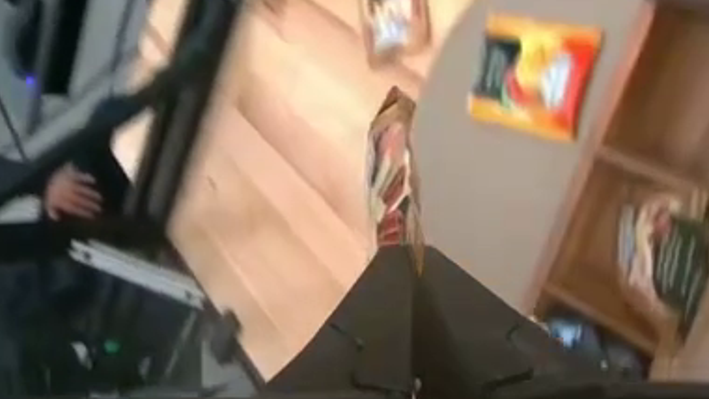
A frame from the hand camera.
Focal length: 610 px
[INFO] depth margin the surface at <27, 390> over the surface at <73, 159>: 6.7 inches
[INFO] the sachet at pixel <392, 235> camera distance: 4.3 inches
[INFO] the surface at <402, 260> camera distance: 3.8 inches
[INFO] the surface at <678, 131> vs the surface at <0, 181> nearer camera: the surface at <678, 131>
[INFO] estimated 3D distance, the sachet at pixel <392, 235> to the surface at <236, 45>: 21.4 inches
